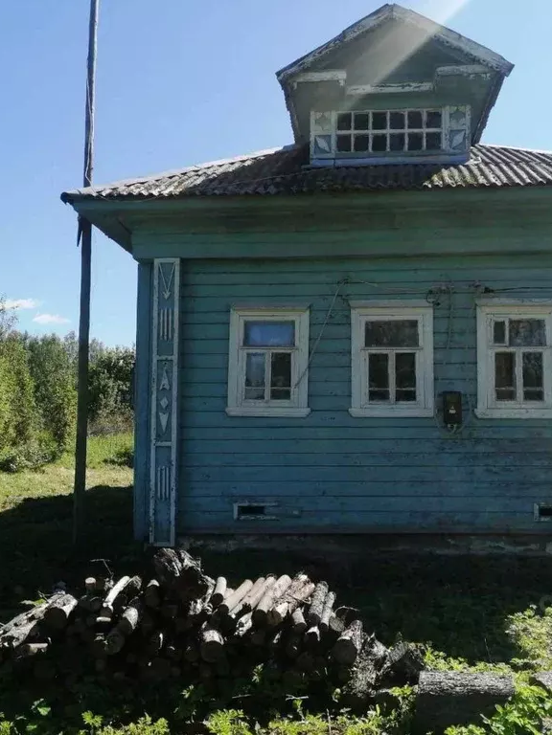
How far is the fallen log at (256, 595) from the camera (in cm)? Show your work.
Edge pixels: (271, 576), (237, 614)
Physical span ~ 36.8 cm
Span in the image = sqrt((271 - 237)**2 + (614 - 576)**2) = 51 px
Focal length ~ 660 px
Depth = focal length * physical span / span in the image = 660 * 36.8 / 51 = 476.2 cm
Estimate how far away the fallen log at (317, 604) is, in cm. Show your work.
Edge pixels: (322, 581), (310, 626)
Physical span ~ 32.1 cm
Span in the image = sqrt((322 - 310)**2 + (626 - 581)**2) = 47 px
Depth = focal length * physical span / span in the image = 660 * 32.1 / 47 = 450.8 cm
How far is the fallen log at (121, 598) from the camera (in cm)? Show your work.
Edge pixels: (99, 615), (139, 577)
Physical span ~ 37.8 cm
Span in the image = sqrt((139 - 99)**2 + (615 - 577)**2) = 55 px
Depth = focal length * physical span / span in the image = 660 * 37.8 / 55 = 453.6 cm
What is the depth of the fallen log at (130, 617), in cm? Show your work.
Edge pixels: (138, 598), (120, 632)
Physical span ~ 25.4 cm
Span in the image = sqrt((138 - 120)**2 + (632 - 598)**2) = 38 px
Depth = focal length * physical span / span in the image = 660 * 25.4 / 38 = 441.2 cm
